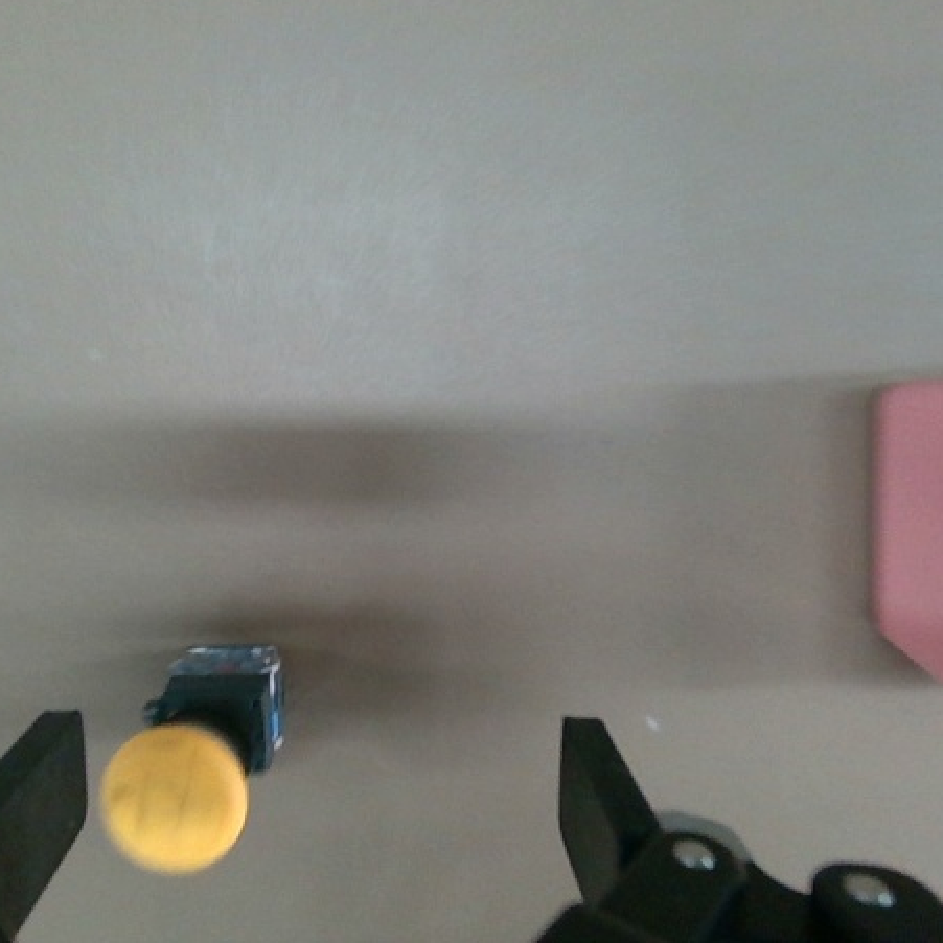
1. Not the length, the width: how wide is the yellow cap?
I'd say 37 mm.
